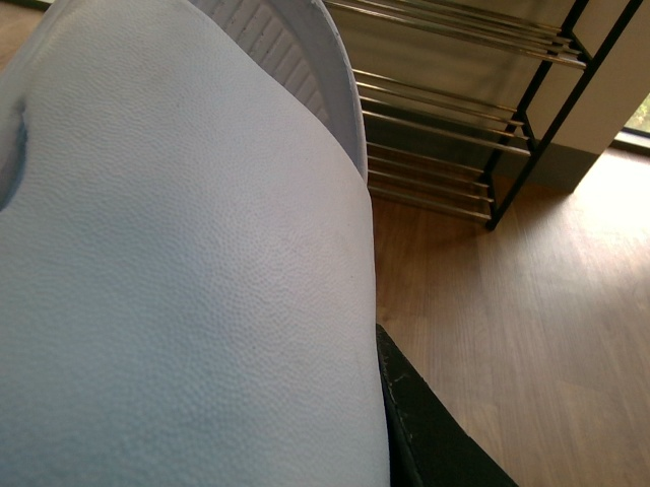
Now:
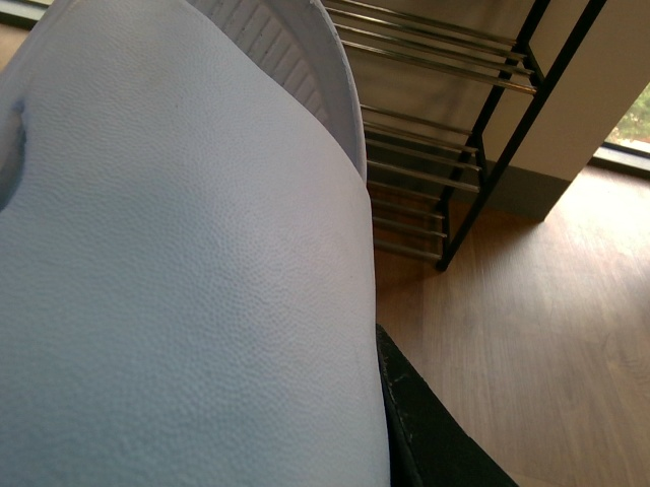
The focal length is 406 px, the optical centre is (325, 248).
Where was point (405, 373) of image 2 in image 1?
on the gripper
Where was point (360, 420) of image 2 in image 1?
on the gripper
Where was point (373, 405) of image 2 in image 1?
on the gripper
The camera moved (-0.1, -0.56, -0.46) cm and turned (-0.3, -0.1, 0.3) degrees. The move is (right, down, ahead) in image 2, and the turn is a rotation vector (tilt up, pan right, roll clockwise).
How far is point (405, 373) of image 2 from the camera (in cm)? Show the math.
In image 1: it moves with the camera, so can't triangulate
Depth ~ 7.5 cm
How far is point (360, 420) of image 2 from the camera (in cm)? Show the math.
In image 1: it moves with the camera, so can't triangulate
Depth ~ 6.5 cm
